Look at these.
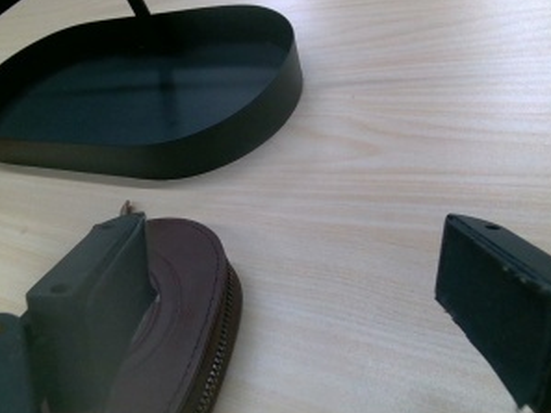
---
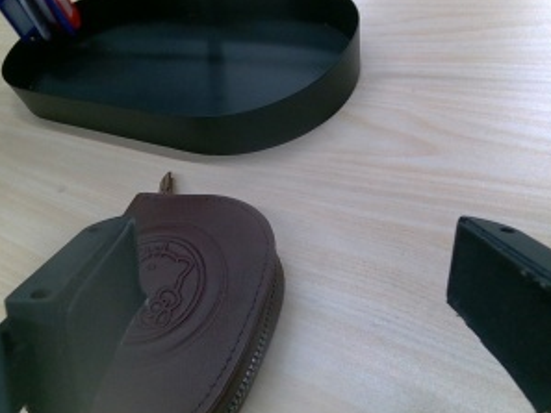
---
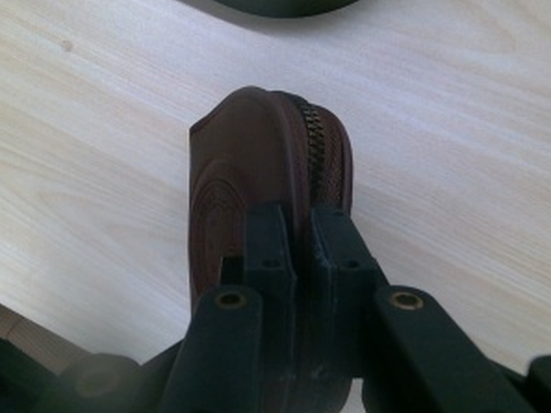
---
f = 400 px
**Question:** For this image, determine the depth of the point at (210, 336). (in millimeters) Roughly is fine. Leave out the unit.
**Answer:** 61

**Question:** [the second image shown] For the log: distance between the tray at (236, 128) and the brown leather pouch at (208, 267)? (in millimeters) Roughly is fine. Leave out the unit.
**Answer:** 91

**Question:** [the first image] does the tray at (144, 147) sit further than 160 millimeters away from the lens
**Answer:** Yes

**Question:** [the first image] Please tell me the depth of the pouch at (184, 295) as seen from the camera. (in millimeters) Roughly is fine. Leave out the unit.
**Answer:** 158

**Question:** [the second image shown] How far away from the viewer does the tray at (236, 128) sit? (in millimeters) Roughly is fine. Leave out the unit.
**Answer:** 221

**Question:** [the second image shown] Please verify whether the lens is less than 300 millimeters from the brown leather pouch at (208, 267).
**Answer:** Yes

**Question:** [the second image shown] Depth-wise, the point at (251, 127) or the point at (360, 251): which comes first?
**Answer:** point at (360, 251)

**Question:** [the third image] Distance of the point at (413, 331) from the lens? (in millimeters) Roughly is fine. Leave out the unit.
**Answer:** 64

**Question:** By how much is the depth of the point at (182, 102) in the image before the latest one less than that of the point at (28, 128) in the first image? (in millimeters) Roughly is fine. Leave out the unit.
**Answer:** 53

